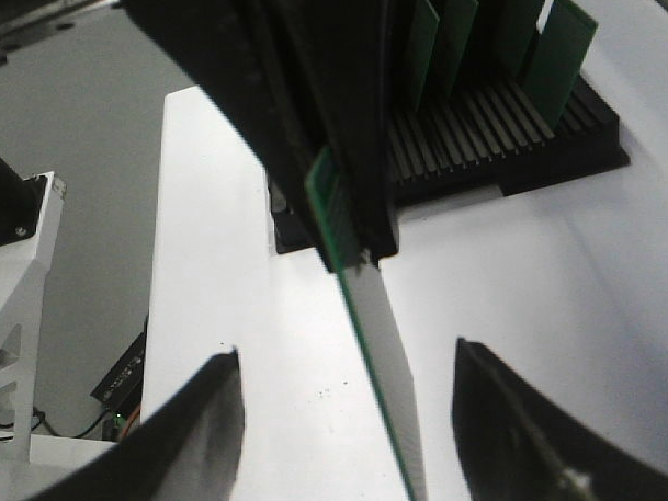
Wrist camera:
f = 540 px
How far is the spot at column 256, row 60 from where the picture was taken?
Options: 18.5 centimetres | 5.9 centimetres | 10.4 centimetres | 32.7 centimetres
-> 10.4 centimetres
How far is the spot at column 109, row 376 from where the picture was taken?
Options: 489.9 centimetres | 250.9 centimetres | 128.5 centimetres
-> 128.5 centimetres
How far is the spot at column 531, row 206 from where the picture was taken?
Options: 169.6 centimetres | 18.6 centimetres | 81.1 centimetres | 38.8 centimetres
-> 38.8 centimetres
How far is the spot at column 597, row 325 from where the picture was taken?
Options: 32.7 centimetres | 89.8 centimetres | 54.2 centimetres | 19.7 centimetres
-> 32.7 centimetres
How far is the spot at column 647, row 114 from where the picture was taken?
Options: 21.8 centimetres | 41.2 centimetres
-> 41.2 centimetres
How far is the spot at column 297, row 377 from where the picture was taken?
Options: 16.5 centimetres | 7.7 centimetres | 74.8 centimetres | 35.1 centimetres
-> 35.1 centimetres
